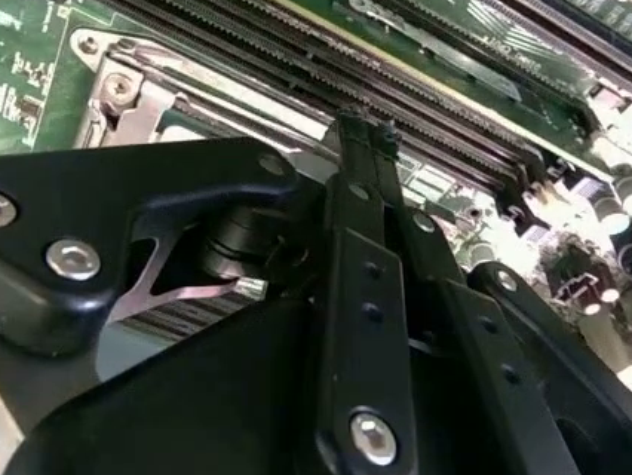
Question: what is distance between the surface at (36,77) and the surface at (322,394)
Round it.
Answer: 6 inches

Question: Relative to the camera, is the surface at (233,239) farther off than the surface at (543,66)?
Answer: no

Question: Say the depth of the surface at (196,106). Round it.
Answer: 6 inches

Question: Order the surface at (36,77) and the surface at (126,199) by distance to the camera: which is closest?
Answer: the surface at (126,199)

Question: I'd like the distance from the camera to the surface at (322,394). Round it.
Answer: 3 inches

